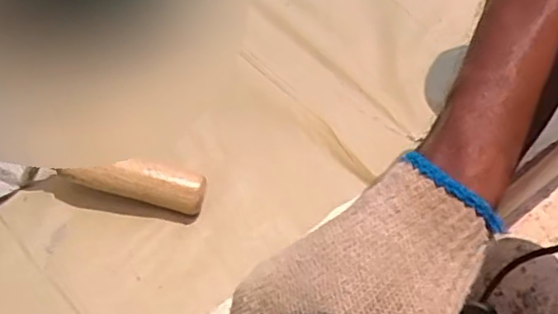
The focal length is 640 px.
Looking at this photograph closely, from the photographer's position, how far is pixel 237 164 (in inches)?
22.32

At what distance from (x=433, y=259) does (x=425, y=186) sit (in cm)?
3.0

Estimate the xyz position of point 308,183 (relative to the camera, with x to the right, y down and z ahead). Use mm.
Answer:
(25, 23, 559)

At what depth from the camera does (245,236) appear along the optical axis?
52.6 centimetres

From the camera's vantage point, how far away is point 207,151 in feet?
1.867

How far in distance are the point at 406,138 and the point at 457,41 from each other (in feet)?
0.468

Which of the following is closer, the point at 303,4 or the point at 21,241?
the point at 21,241

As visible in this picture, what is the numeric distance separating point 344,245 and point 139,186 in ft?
0.877

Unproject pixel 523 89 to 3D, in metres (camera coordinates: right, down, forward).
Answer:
(0.106, -0.029, 0.280)

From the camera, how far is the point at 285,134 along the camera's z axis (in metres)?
0.591

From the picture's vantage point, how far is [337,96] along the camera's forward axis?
61.5 centimetres

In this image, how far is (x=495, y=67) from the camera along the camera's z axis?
28.4 cm

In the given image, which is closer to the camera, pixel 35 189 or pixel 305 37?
pixel 35 189

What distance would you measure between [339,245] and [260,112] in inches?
13.18

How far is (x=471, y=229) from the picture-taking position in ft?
0.866

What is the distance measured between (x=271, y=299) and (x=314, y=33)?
17.13 inches

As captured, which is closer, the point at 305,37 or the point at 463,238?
the point at 463,238

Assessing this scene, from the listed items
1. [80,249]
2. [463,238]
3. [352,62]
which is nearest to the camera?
[463,238]

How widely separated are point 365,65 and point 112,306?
13.20 inches

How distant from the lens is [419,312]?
25.4cm

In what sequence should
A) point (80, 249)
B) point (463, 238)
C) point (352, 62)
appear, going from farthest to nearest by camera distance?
point (352, 62)
point (80, 249)
point (463, 238)

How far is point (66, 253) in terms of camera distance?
0.500 m

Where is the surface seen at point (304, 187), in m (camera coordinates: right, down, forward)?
(0.022, 0.026, 0.557)
